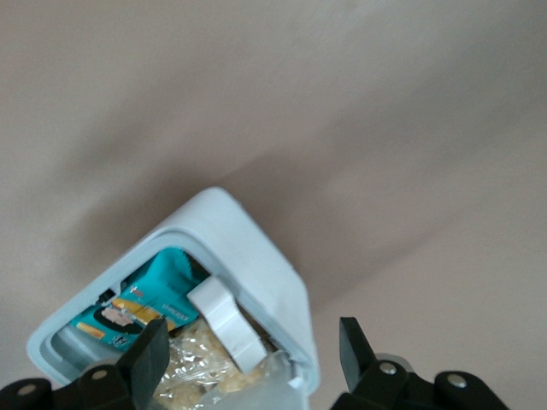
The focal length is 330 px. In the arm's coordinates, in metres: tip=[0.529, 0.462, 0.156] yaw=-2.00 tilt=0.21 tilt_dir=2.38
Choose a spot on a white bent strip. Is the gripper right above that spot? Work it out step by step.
White bent strip: pixel (224, 329)
Where the gripper would land: (260, 289)
Error right in the image ~ -0.018 m
Error up in the image ~ -0.013 m
Image right, in the arm's axes = (cos(yaw), sin(yaw)) = (cos(-2.00), sin(-2.00)) = (-0.416, -0.909)
Image up, in the arm's axes = (-sin(yaw), cos(yaw)) = (0.909, -0.416)
Move = error right * image right + error up * image up = -0.018 * (-0.416, -0.909) + (-0.013) * (0.909, -0.416) = (-0.004, 0.022) m
New position = tip + move = (0.529, 0.462) + (-0.004, 0.022) = (0.525, 0.484) m
Length of the move = sqrt((-0.004)**2 + 0.022**2) = 0.022 m
Lined up (within 0.02 m)? 0.022 >= 0.02, so no
